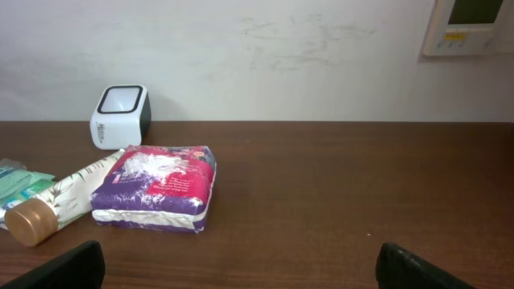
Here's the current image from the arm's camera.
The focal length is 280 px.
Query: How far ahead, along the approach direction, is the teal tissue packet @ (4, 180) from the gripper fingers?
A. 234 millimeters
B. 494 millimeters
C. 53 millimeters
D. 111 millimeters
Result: A
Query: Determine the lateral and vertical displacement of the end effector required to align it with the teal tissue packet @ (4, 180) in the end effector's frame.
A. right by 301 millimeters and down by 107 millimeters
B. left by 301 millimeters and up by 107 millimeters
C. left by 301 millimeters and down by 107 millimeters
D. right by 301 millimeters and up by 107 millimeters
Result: C
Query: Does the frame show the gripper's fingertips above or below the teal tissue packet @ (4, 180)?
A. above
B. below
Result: B
